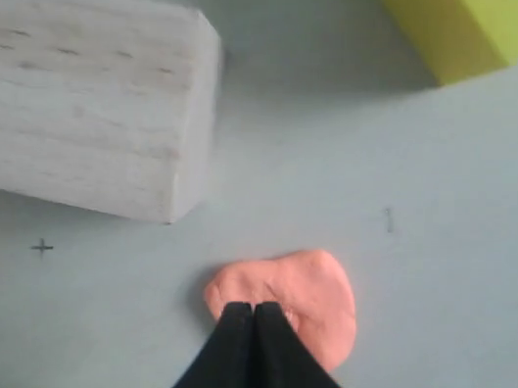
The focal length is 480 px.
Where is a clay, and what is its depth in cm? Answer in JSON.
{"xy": [307, 281], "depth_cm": 20.3}
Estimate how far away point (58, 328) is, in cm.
22.7
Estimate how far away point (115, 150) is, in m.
0.143
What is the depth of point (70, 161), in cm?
14.6
